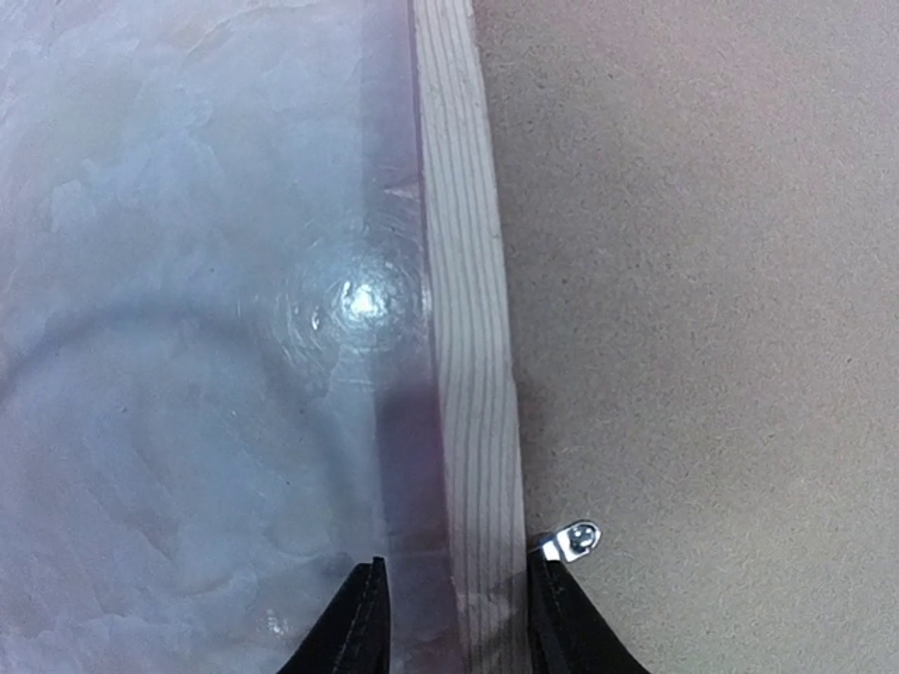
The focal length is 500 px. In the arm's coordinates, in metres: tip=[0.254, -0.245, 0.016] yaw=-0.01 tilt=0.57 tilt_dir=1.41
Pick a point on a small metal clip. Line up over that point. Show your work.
Small metal clip: pixel (572, 541)
Going straight down, the gripper lands at: (454, 575)
Offset right in the picture ≈ 0.028 m
Offset up in the picture ≈ 0.004 m
Picture right, in the arm's axes = (cos(yaw), sin(yaw)) = (cos(-0.01), sin(-0.01)) = (1.000, -0.010)
Picture up, in the arm's axes = (-sin(yaw), cos(yaw)) = (0.010, 1.000)
Move = offset right * picture right + offset up * picture up = 0.028 * (1.000, -0.010) + 0.004 * (0.010, 1.000) = (0.028, 0.004) m
Goal = tip + move = (0.254, -0.245) + (0.028, 0.004) = (0.282, -0.241) m
Distance to move = sqrt(0.028^2 + 0.004^2) = 0.028 m
Lined up before moving (within 0.02 m)? 0.028 >= 0.02, so no
